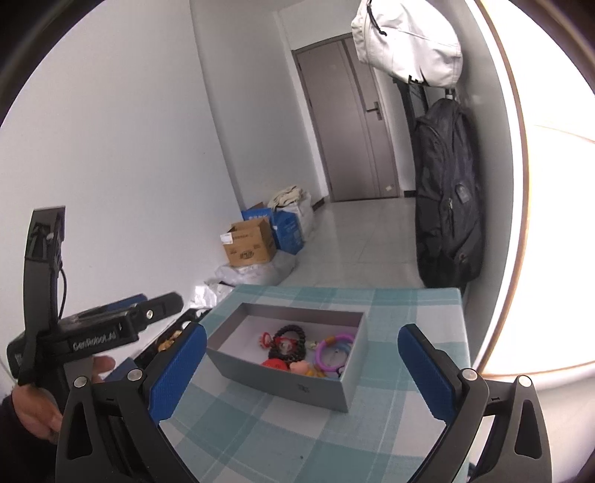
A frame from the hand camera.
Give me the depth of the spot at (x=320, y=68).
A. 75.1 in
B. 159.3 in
A
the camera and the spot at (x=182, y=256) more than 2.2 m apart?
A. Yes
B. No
B
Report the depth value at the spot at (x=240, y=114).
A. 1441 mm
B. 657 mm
A
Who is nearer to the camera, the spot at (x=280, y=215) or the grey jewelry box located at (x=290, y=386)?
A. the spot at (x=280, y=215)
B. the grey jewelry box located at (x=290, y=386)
B
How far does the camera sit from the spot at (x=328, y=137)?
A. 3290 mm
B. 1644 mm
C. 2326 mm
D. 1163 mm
C
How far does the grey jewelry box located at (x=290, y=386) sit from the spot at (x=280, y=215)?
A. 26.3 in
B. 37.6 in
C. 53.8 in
C
